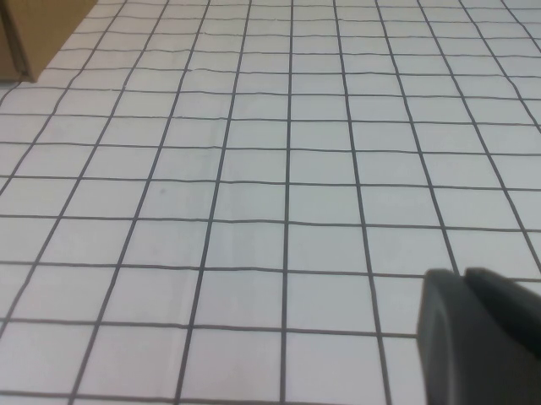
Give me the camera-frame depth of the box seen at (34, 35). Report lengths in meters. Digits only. 0.450
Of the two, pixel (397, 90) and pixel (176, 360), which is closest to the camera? pixel (176, 360)
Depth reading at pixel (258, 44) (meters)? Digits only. 0.506
